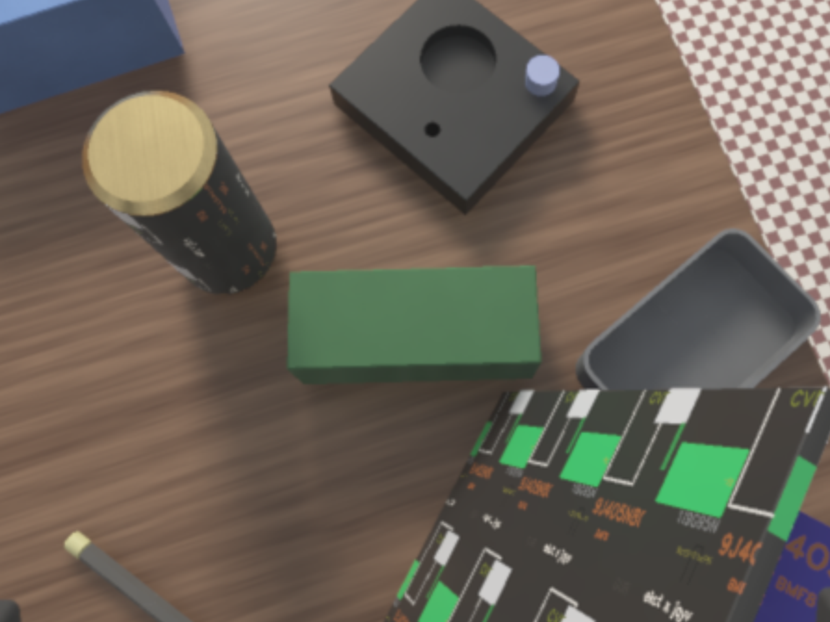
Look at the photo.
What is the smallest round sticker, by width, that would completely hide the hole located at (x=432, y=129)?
0.4 inches
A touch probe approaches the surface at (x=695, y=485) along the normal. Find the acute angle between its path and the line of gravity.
74°
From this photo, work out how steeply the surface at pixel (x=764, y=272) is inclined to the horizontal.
89°
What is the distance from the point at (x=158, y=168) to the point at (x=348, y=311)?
4.5 inches
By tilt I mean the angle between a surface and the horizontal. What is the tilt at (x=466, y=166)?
0°
